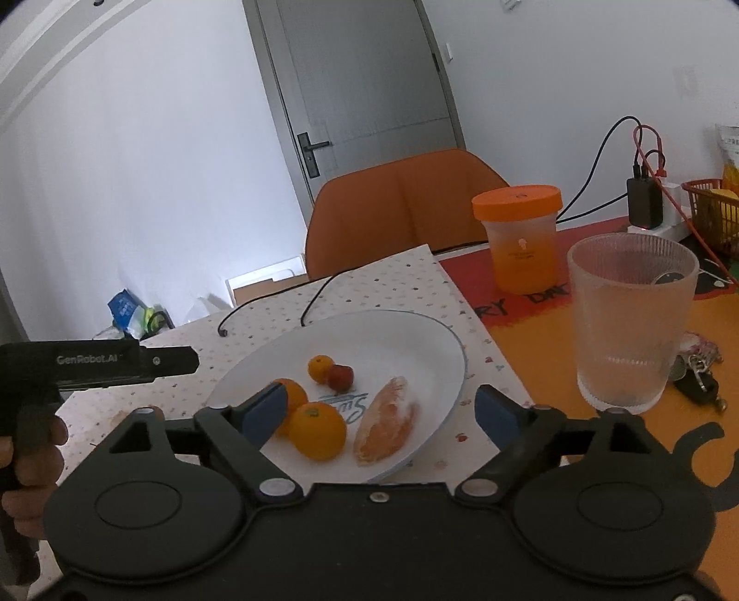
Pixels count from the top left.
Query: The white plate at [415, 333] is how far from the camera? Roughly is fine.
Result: 28 centimeters.
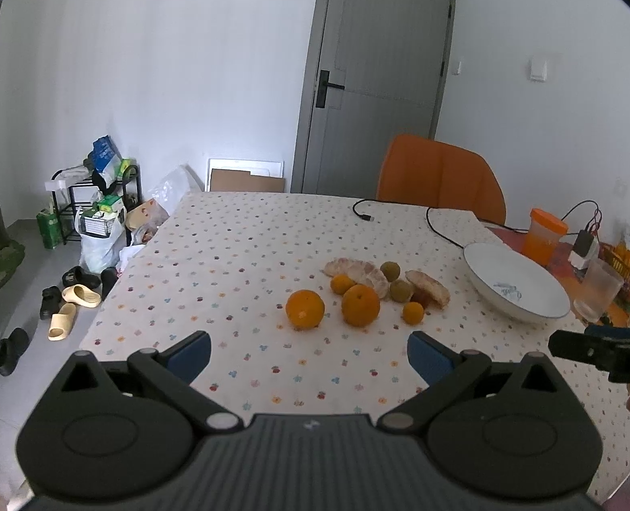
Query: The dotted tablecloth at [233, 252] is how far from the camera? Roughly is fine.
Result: 40 centimeters.
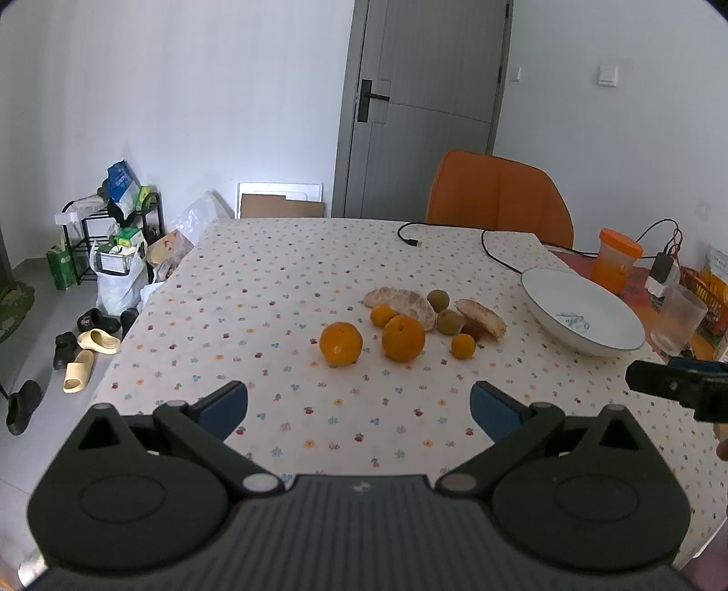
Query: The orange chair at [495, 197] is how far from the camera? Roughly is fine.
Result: 87 centimeters.
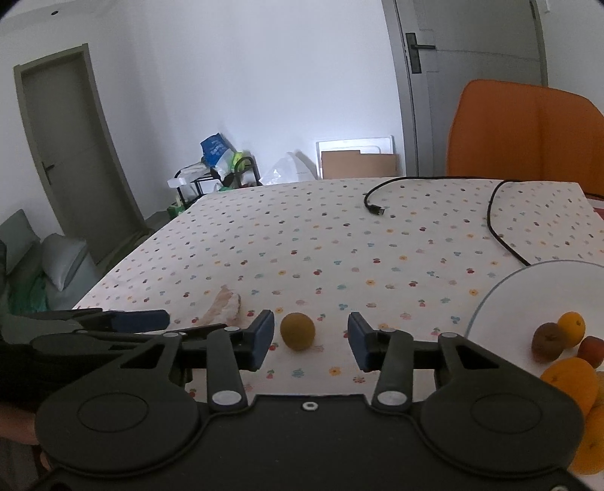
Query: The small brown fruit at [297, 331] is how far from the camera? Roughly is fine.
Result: 19 centimeters.
